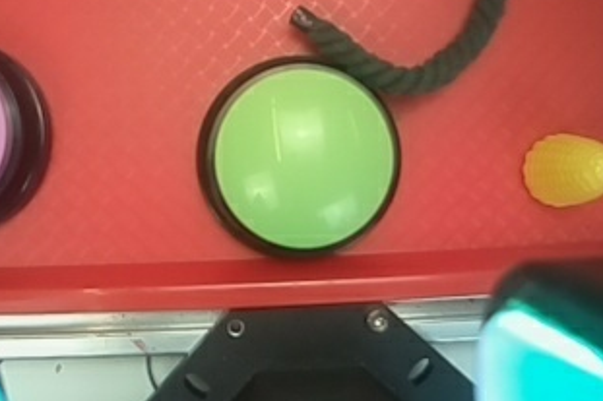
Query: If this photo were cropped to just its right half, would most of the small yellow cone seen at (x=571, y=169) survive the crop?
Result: yes
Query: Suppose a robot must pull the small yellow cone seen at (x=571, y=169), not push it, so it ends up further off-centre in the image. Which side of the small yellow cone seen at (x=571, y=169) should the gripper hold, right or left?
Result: right
